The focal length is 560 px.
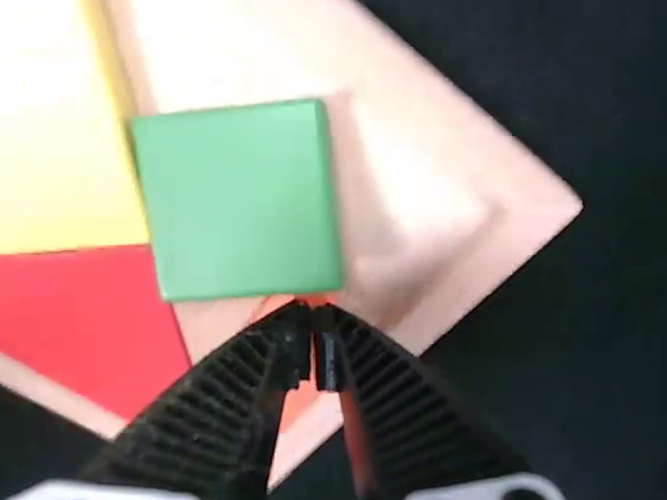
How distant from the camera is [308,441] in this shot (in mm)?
156

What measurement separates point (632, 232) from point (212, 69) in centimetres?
9.5

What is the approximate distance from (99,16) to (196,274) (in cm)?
5.4

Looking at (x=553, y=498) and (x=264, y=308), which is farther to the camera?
(x=264, y=308)

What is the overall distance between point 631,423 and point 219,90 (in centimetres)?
13.3

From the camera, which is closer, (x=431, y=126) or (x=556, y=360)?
(x=431, y=126)

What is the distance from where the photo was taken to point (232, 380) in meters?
0.103

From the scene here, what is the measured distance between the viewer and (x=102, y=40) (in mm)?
108

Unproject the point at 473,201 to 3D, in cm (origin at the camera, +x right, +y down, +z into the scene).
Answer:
(3.0, -1.1, 12.0)

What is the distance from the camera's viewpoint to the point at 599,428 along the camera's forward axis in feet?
0.492

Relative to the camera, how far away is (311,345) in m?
0.129

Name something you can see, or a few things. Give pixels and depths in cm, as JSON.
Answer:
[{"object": "green square", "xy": [236, 199], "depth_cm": 11.7}]

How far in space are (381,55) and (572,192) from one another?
5.0 centimetres

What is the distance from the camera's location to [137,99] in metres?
0.116

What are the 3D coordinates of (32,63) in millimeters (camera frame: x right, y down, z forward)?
(-57, -36, 109)

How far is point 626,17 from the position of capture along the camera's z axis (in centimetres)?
10.2

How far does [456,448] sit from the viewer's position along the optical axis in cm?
8.8

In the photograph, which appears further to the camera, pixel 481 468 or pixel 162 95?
pixel 162 95
